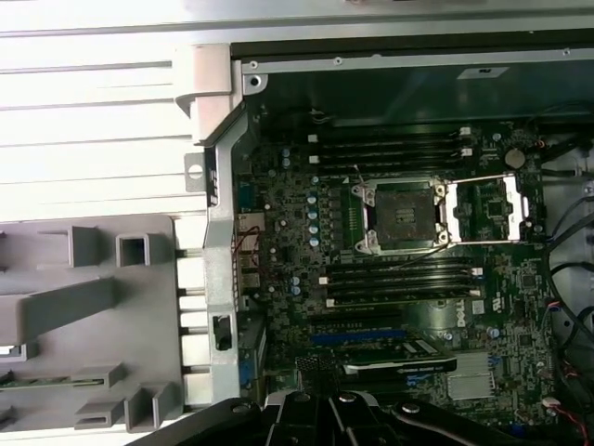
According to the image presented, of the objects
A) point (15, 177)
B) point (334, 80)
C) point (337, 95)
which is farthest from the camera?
point (15, 177)

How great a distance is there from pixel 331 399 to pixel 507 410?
34.6 cm

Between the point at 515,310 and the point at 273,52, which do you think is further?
the point at 515,310

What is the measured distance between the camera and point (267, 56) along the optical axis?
215 millimetres

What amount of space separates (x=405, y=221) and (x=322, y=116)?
0.424 ft

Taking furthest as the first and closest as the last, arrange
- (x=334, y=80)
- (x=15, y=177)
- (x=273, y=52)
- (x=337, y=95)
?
1. (x=15, y=177)
2. (x=337, y=95)
3. (x=334, y=80)
4. (x=273, y=52)

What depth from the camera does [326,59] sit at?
0.708 feet

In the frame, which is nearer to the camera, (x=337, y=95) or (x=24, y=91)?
(x=337, y=95)

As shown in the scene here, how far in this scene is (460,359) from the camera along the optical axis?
356mm

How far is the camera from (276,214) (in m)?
0.362

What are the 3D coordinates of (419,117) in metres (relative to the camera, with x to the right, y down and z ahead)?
(0.119, -0.105, 0.353)

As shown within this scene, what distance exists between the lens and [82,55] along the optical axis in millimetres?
384

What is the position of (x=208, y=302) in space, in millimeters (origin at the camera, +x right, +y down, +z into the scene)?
(-50, 43, 210)

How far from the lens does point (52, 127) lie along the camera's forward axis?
381 millimetres

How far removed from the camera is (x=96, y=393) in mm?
367

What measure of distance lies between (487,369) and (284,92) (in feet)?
1.058

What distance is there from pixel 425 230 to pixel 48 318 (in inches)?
12.91

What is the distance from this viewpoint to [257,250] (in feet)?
1.117

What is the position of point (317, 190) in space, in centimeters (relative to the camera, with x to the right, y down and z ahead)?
(2.2, -3.6, 36.3)

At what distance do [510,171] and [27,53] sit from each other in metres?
0.515

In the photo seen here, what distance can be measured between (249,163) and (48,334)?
268 millimetres

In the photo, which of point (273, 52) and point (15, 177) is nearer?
point (273, 52)

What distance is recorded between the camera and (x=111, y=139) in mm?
382
